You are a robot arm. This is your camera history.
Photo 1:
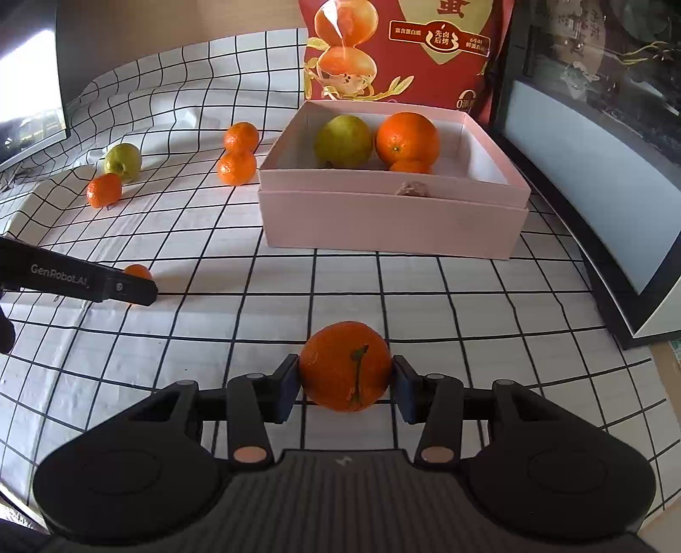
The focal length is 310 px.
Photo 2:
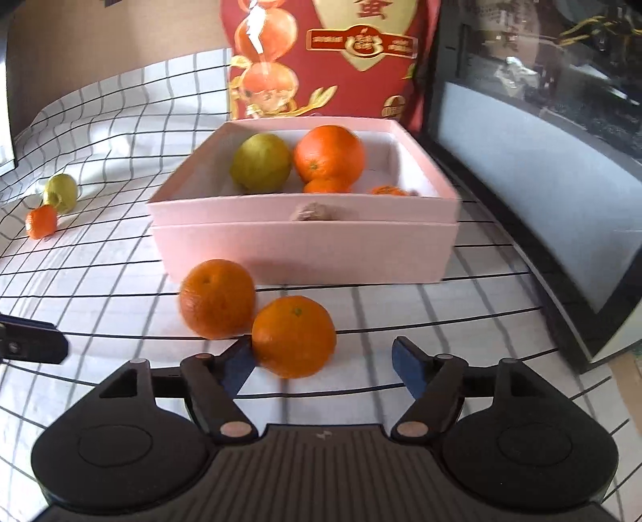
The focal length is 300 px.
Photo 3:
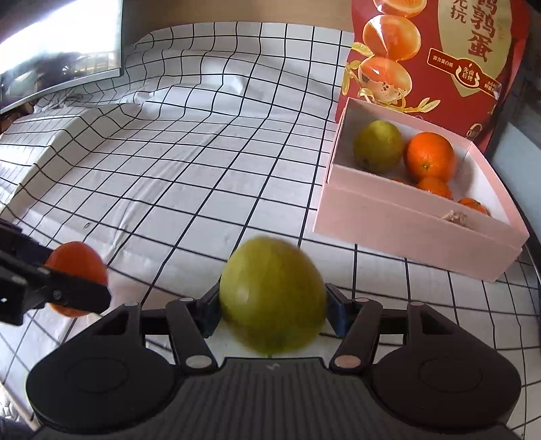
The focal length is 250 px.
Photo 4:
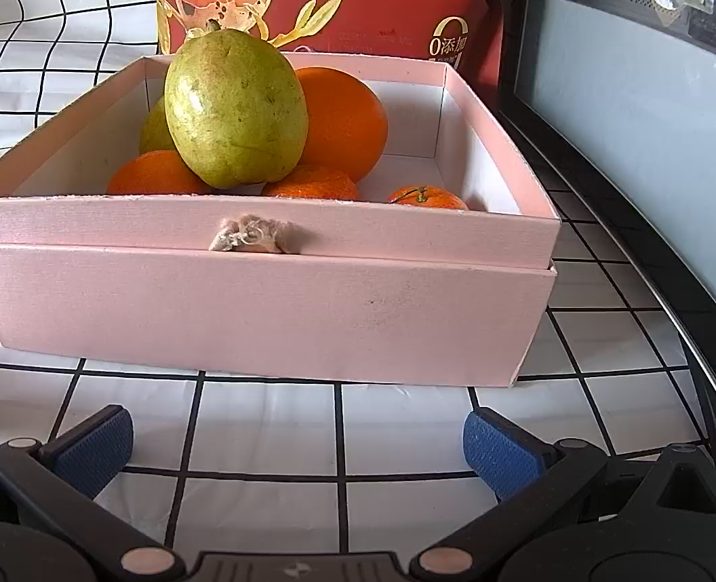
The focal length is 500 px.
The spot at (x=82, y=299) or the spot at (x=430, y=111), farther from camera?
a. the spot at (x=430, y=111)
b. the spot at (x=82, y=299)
a.
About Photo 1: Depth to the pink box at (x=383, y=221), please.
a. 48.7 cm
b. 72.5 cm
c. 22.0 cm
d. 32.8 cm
c.
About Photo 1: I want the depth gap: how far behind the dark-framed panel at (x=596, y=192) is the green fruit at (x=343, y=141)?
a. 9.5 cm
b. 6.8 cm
a.
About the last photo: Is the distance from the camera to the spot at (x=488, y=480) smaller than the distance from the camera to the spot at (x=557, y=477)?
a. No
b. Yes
a.
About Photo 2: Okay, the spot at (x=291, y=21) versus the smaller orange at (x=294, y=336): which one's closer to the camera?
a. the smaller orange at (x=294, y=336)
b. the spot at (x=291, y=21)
a.
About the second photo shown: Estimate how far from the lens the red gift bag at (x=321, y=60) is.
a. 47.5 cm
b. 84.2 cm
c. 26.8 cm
c.
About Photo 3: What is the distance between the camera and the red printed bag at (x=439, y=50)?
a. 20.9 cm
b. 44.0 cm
a.
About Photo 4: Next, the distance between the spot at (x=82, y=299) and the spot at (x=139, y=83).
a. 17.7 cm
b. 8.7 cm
a.
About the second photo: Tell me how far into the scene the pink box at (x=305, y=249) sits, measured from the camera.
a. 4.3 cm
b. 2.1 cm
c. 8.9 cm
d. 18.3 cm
d.
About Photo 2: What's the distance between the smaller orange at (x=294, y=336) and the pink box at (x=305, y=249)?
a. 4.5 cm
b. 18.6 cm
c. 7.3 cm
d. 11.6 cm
c.
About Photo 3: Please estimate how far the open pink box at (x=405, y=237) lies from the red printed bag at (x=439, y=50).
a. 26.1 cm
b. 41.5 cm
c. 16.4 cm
a.
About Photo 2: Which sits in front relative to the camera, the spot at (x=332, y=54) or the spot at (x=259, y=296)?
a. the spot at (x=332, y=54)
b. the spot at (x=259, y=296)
b.
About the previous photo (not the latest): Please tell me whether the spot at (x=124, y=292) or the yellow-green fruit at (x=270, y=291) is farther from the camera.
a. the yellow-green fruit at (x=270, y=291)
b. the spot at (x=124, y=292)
b.
